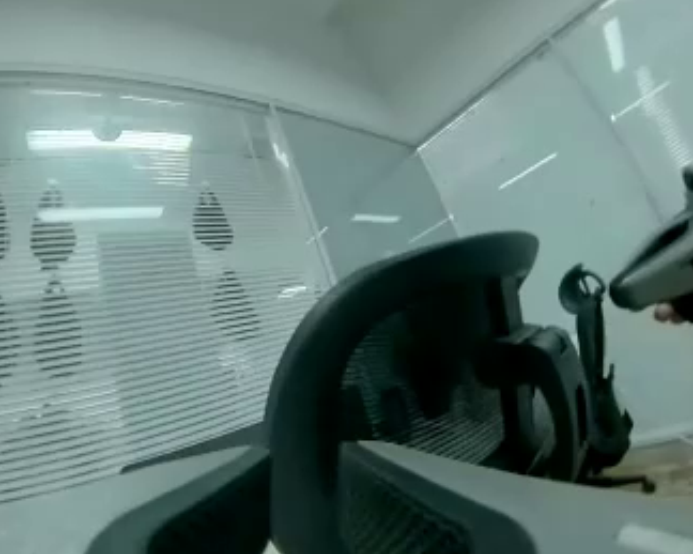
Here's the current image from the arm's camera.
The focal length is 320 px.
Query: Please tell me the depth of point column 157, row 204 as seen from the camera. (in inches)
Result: That's 42.0 in.
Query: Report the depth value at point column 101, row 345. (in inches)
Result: 30.9 in.
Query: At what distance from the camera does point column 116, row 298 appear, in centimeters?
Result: Point column 116, row 298 sits about 86.7 cm away.
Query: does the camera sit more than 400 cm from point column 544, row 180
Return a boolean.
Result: false
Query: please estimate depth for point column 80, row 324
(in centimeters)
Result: Approximately 76.8 cm.
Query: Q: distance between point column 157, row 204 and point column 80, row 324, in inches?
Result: I get 20.5 in.
